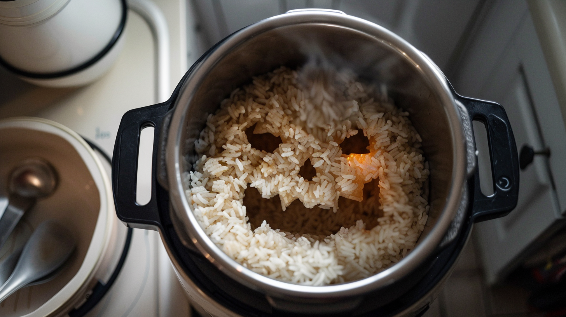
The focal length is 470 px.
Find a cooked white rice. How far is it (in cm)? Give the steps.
Location: (337, 176)
Edge pixels: (197, 152), (427, 205)
Apparent size = √((427 − 197)² + (205 − 152)²) = 236 px
True size ≈ 21.4 cm
Distance = focal length × true size ÷ apparent size = 470 × 21.4 ÷ 236 = 42.6 cm
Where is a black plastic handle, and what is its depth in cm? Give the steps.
Location: (130, 166)
Edge pixels: (131, 227), (140, 108)
Apparent size = √((140 − 131)² + (227 − 108)²) = 119 px
True size ≈ 9.4 cm
Distance = focal length × true size ÷ apparent size = 470 × 9.4 ÷ 119 = 37.1 cm
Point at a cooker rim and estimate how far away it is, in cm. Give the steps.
Location: (331, 288)
Edge pixels: (170, 178), (464, 143)
Apparent size = √((464 − 170)² + (178 − 143)²) = 296 px
True size ≈ 22.1 cm
Distance = focal length × true size ÷ apparent size = 470 × 22.1 ÷ 296 = 35.1 cm
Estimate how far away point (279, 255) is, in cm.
38.2
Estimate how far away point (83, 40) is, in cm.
46.7
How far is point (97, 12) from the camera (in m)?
0.462
